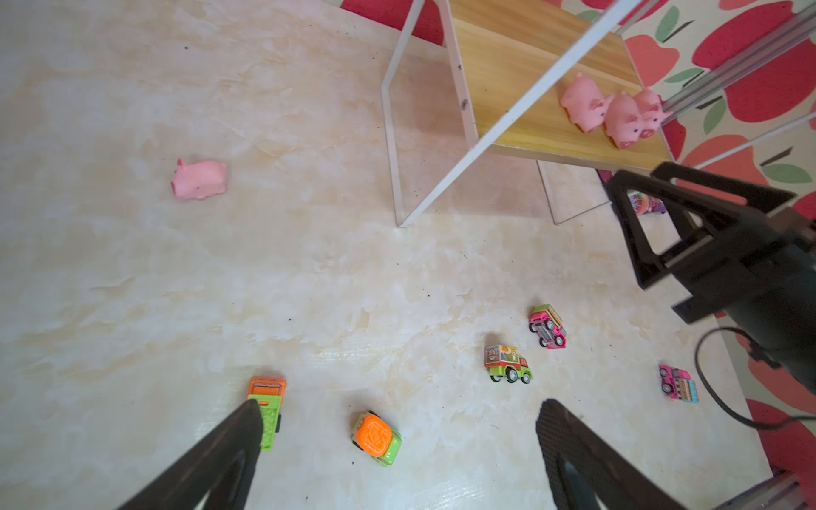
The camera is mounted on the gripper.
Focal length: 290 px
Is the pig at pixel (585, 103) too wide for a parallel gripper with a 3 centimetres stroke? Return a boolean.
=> True
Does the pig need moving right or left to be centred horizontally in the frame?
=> Left
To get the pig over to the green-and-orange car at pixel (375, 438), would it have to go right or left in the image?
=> Left
